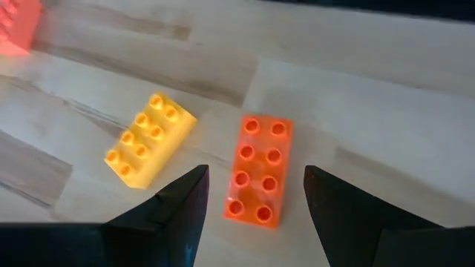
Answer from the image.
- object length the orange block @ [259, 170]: 0.063 m
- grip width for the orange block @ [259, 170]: 0.031 m
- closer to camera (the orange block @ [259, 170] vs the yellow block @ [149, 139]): the orange block
